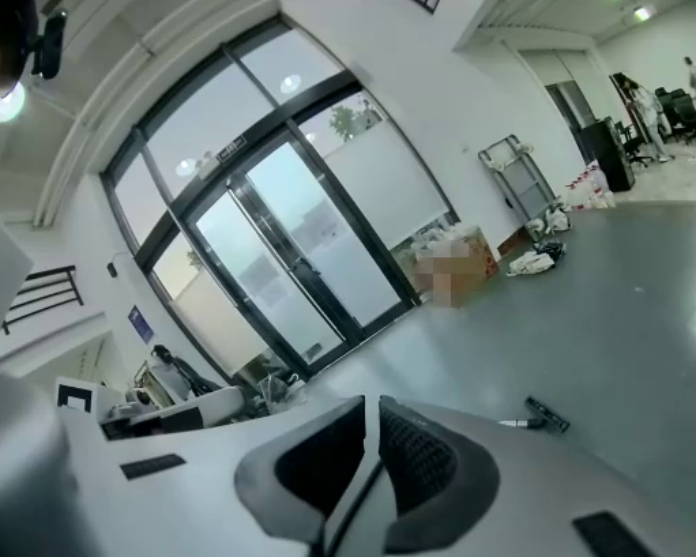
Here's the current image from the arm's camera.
Relative to the camera, the point at (315, 123) sits at a depth of 2.0 metres.
Relative to the camera, the point at (279, 308) sits at a depth of 2.2 metres.
In camera coordinates, the point at (239, 383) has a depth of 2.4 metres.
The direct distance between the point at (263, 301) and the point at (215, 165) works out to 1.6 metres.
